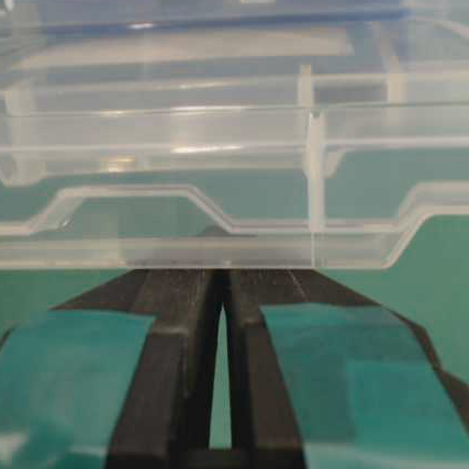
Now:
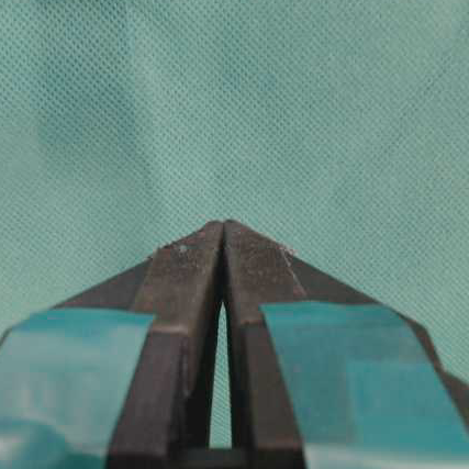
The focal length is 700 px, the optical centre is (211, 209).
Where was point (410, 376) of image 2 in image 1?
on the gripper
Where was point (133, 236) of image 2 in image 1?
out of view
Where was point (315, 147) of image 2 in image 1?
out of view
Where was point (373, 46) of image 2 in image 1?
out of view
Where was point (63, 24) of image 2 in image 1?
out of view
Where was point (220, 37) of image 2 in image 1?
out of view
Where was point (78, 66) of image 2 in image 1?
out of view
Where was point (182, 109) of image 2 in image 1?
out of view
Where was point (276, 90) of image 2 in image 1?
out of view
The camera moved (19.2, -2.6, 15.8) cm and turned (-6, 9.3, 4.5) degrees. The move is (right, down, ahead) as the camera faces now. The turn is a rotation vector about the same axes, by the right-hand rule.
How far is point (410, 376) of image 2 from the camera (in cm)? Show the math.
In image 1: it moves with the camera, so can't triangulate
Depth: about 7.3 cm
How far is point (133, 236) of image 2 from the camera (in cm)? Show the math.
In image 1: out of view, so can't triangulate
Depth: about 19.6 cm
